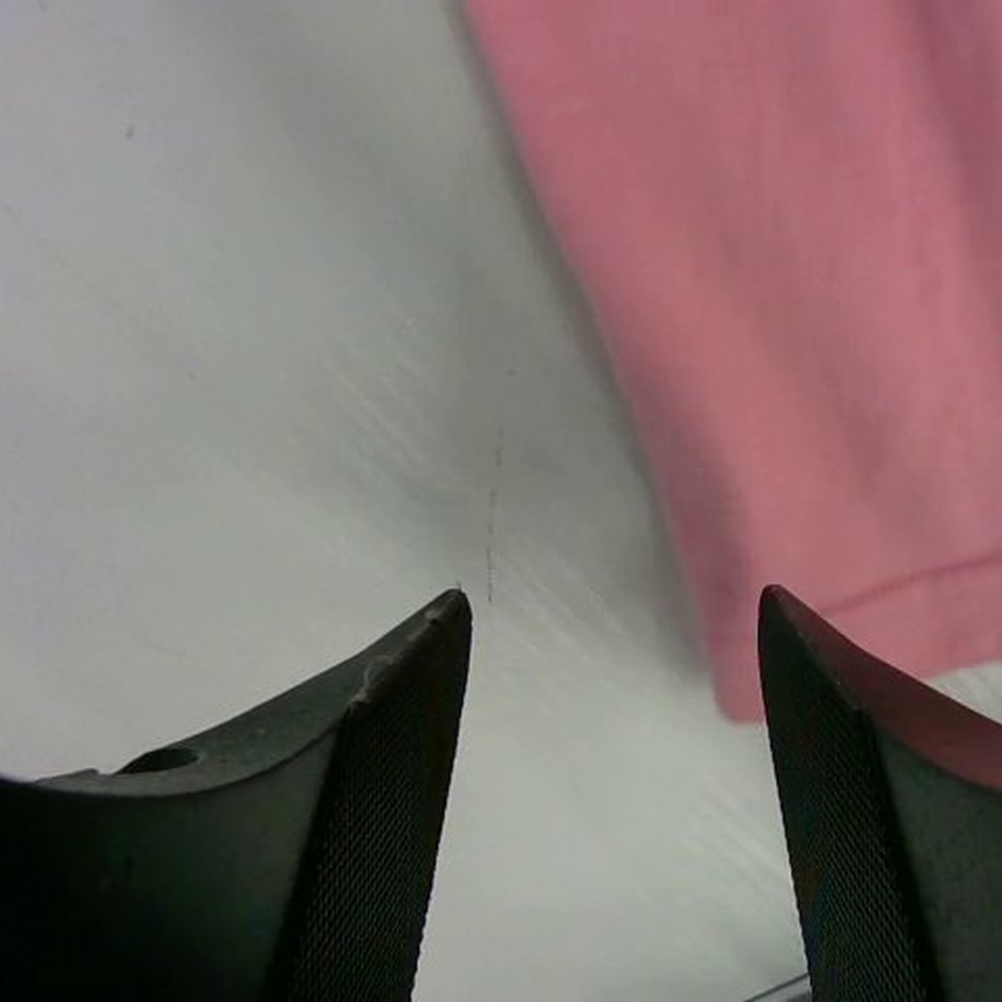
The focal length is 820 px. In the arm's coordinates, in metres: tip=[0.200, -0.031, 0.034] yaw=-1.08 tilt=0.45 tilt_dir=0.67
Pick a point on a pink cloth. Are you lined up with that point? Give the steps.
Pink cloth: at (921, 261)
Spot straight below the gripper: (617, 537)
Offset right in the image ≈ 0.054 m
Offset up in the image ≈ 0.057 m
Image right, in the arm's axes = (cos(yaw), sin(yaw)) = (cos(-1.08), sin(-1.08)) = (0.471, -0.882)
Image up, in the arm's axes = (-sin(yaw), cos(yaw)) = (0.882, 0.471)
Move = offset right × image right + offset up × image up = 0.054 × (0.471, -0.882) + 0.057 × (0.882, 0.471) = (0.076, -0.021) m
Target = tip + move = (0.200, -0.031) + (0.076, -0.021) = (0.276, -0.052) m
Length of the move = √(0.076² + (-0.021)²) = 0.079 m
Lined up (within 0.02 m)? 0.079 ≥ 0.02, so no
